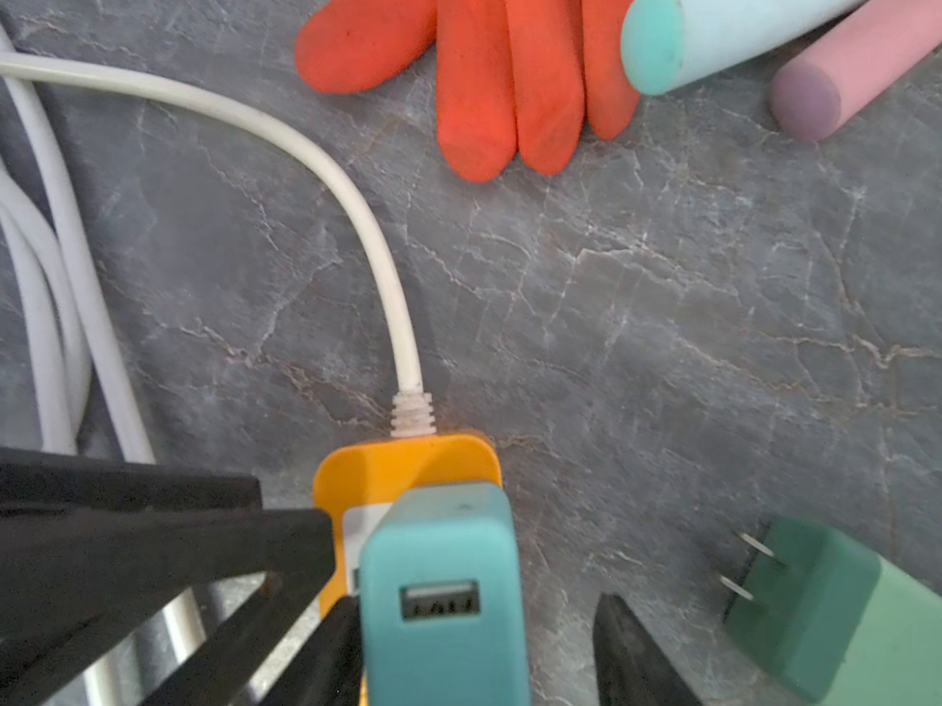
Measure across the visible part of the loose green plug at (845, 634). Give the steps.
Actual span ≈ 4.0 cm
Edges: (805, 699), (890, 561)
Span in the image = √((890 − 805)² + (699 − 561)²) = 162 px
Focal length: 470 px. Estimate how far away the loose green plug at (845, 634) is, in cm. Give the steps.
Depth = focal length × actual span / span in the image = 470 × 4.0 / 162 = 11.6 cm
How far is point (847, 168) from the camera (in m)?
0.162
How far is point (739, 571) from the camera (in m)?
0.147
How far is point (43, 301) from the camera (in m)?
0.147
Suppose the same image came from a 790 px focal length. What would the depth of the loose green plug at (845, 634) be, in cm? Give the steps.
Depth = focal length × actual span / span in the image = 790 × 4.0 / 162 = 19.5 cm
